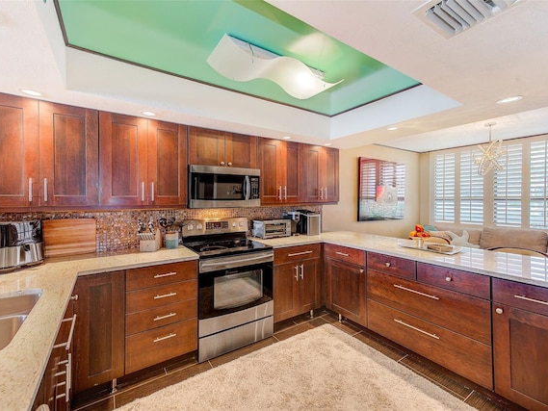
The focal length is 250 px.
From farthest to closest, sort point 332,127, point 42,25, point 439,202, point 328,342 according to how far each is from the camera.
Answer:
point 439,202 > point 332,127 > point 328,342 > point 42,25

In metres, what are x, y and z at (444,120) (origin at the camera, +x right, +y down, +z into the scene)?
(1.70, -0.85, 2.54)

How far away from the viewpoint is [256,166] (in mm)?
2960

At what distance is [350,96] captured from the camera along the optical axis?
2842 millimetres

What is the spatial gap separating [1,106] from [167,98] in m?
1.11

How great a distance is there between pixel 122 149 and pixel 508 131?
5.51 m

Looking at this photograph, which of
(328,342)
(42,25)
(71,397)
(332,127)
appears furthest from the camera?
(332,127)

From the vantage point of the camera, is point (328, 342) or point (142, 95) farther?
point (328, 342)

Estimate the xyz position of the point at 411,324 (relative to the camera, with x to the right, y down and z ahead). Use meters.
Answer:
(1.24, 1.08, 2.28)

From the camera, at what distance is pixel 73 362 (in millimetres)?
1642

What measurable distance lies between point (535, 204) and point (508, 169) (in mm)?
715

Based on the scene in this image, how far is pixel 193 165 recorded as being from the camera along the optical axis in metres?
2.49

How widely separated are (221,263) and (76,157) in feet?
4.94

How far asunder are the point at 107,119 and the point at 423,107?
9.33 feet

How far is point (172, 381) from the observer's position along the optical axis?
1.97m

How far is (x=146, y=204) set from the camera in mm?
2253

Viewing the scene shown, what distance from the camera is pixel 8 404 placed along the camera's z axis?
0.56 meters

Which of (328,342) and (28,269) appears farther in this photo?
(328,342)

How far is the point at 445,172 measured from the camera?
550 cm

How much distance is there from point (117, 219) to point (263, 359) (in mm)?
1928

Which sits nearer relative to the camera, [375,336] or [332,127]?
[375,336]

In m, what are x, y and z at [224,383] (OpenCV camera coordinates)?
(-0.40, 1.42, 1.95)

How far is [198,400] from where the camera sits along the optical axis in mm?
1773
